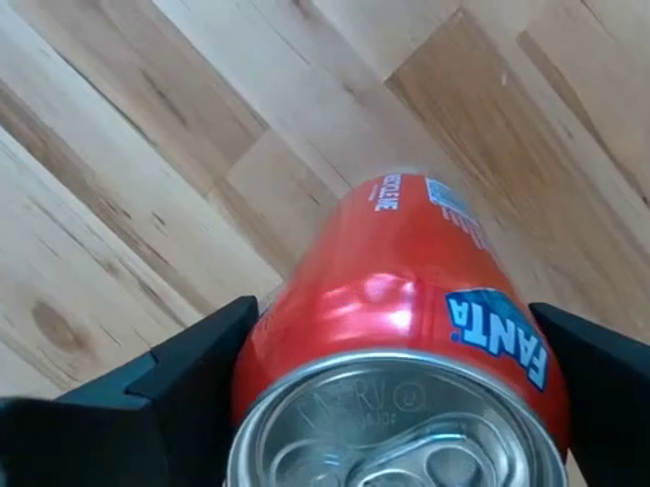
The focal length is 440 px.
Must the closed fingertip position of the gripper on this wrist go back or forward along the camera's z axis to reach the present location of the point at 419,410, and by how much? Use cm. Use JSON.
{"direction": "back", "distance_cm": 4.2}

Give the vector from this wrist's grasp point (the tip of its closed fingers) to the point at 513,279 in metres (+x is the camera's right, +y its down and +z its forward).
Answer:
(0.059, -0.004, 0.070)

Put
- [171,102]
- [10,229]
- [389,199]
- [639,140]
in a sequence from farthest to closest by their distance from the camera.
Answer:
[10,229]
[171,102]
[639,140]
[389,199]

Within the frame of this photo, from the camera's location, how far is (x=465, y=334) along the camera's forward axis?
6.6 centimetres

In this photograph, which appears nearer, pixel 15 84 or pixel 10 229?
pixel 15 84

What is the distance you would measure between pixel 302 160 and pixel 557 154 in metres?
0.10

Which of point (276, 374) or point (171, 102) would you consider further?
point (171, 102)

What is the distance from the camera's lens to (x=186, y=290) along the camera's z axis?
0.21 meters

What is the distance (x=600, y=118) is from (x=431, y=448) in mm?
144

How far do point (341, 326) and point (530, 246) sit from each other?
0.13 metres

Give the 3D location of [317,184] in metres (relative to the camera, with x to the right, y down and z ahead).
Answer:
(-0.003, -0.024, 0.182)

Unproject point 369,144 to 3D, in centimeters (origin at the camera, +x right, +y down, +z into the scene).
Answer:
(1.8, -3.9, 17.2)

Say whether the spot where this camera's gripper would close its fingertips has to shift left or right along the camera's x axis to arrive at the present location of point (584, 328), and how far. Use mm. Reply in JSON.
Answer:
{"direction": "right", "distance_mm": 33}

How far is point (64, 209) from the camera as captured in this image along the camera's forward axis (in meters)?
0.21

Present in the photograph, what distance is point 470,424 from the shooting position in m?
0.07

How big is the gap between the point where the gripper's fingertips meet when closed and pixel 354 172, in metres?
0.08

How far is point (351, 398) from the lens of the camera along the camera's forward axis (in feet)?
0.22

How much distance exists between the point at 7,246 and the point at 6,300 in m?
0.03

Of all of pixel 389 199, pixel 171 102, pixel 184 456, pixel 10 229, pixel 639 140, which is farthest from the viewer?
pixel 10 229

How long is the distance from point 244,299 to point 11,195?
16.6 centimetres

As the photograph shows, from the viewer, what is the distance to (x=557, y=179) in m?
0.16

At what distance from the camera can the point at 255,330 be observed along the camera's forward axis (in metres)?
0.08

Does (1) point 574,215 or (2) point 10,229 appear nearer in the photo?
(1) point 574,215

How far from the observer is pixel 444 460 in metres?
0.07

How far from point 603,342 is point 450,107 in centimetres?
10.9

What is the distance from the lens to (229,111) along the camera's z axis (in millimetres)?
179

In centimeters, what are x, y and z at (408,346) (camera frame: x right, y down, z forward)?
(1.2, 1.5, 6.4)
